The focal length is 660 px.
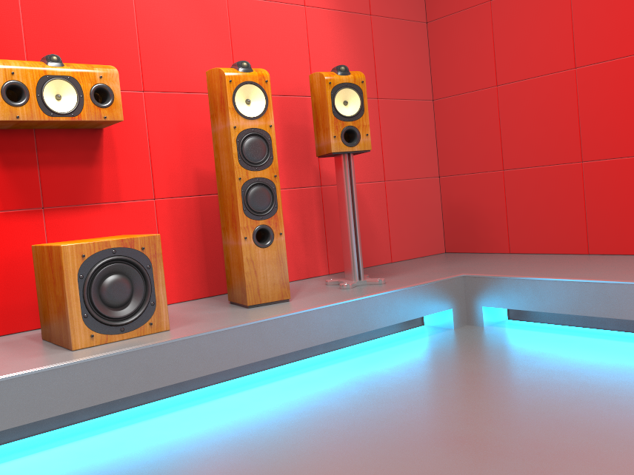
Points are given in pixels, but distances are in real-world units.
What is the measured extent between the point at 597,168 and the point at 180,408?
96.8 inches

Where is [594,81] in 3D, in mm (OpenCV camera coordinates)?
(1445, -813, 3409)

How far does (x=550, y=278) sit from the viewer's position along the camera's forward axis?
2836mm

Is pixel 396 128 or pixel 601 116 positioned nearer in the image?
pixel 601 116

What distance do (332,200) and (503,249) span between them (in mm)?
1100

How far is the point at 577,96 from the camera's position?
3.49 m

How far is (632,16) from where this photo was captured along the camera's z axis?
3.22 meters

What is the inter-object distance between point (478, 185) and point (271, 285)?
5.89ft

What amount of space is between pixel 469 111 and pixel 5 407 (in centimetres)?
309

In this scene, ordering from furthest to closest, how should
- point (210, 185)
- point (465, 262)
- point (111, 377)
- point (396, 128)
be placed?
point (396, 128)
point (465, 262)
point (210, 185)
point (111, 377)

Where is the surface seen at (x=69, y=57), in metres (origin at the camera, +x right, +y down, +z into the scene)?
(-1.06, -0.78, 2.82)

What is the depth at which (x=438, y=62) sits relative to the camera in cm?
419

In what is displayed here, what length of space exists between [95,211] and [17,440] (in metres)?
1.08

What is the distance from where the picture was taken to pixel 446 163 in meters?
4.23

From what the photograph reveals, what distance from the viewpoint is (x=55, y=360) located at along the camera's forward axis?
2.09 metres

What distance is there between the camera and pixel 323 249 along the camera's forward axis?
12.1ft

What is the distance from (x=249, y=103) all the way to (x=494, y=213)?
1.87 meters

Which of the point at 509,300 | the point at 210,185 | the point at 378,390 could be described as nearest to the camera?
the point at 378,390

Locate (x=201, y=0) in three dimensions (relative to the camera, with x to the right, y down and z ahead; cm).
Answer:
(-57, -117, 322)

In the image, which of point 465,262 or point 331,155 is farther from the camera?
point 465,262

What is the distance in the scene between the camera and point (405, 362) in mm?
2644

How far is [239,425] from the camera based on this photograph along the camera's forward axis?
208 cm

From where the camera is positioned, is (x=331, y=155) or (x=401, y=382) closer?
(x=401, y=382)
